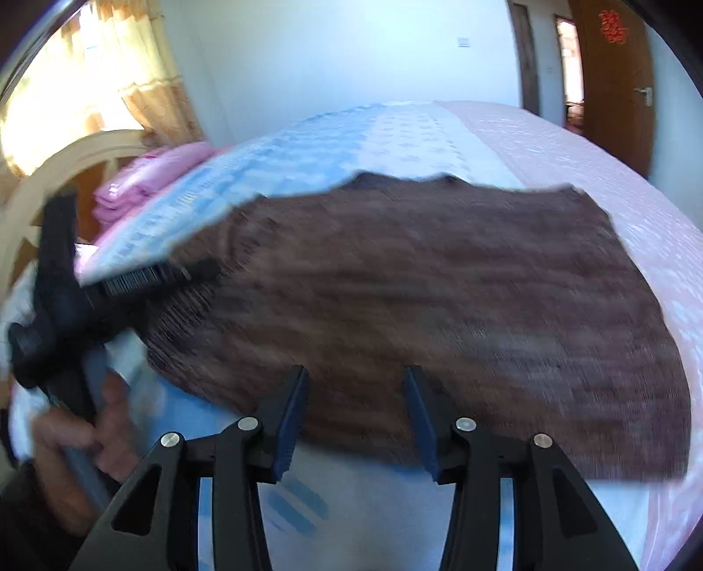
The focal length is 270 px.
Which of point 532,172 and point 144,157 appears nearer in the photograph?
point 532,172

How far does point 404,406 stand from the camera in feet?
0.390

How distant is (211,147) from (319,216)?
4.562ft

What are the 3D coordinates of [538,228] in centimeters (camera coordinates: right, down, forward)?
(15.0, -6.1, 17.6)

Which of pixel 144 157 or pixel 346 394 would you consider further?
pixel 144 157

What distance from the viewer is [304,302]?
0.174 meters

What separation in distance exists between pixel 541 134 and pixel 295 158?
21.90 inches

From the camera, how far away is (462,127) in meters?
0.472

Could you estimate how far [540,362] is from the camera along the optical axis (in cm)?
11.3

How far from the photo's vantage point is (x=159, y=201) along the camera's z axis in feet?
2.116

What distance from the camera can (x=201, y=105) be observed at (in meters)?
1.457

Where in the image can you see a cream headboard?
(66, 167)

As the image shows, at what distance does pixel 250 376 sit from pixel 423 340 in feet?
0.328

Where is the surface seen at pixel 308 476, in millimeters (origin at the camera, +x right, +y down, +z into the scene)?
(-21, 79, 104)

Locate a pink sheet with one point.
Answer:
(593, 176)

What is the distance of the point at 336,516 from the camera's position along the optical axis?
8.9 cm

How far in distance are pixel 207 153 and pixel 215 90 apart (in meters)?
1.269

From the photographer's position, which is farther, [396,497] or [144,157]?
[144,157]

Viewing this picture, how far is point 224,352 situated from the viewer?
0.523ft
